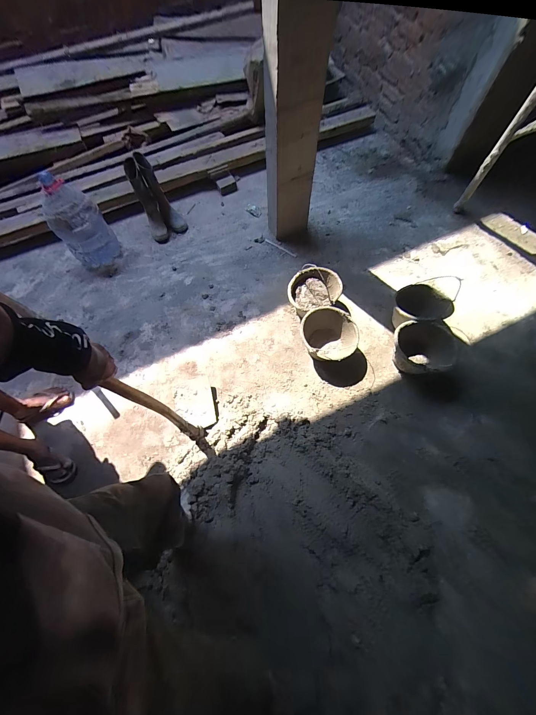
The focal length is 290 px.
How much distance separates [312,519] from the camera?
42.50 inches

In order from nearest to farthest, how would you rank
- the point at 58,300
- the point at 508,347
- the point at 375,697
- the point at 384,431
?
1. the point at 375,697
2. the point at 384,431
3. the point at 508,347
4. the point at 58,300

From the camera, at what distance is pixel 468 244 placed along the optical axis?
5.420 ft

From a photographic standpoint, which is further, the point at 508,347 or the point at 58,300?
the point at 58,300

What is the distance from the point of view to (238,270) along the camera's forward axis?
5.241ft

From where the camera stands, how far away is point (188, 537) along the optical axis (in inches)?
41.25

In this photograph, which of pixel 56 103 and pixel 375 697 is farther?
pixel 56 103

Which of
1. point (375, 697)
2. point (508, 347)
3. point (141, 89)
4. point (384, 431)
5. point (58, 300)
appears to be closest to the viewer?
point (375, 697)

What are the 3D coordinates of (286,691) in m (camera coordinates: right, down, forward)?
(0.053, 0.967, 0.848)

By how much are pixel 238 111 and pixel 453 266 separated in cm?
174.4

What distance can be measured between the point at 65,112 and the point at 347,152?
1874mm

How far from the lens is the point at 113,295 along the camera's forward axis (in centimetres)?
158.5

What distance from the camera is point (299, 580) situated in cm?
101.0

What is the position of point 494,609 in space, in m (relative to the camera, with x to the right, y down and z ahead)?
(0.722, 0.802, 0.933)

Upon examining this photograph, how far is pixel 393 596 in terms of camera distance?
972mm

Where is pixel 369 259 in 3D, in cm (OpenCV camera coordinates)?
(56.9, -54.8, 164.0)

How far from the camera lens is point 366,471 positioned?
1.164m

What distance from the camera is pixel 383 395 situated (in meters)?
1.312

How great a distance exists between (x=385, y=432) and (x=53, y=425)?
1446mm

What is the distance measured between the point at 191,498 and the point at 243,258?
3.979 ft

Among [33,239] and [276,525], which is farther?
[33,239]

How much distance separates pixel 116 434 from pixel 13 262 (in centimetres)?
121.6

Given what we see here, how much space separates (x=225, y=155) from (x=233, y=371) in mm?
1503
